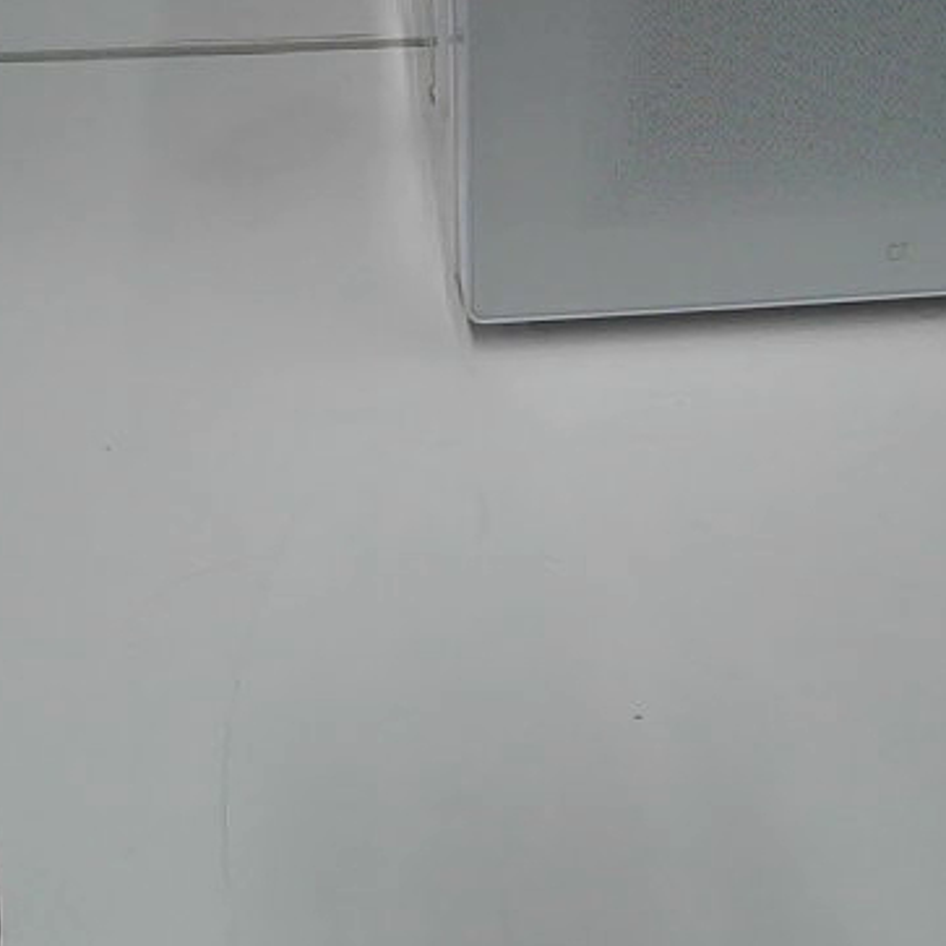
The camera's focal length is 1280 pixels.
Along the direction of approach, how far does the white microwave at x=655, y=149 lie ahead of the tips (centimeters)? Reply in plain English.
Roughly 39.7 centimetres.
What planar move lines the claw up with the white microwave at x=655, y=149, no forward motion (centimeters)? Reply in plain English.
Correction is 6.4 centimetres to the right and 4.5 centimetres up.
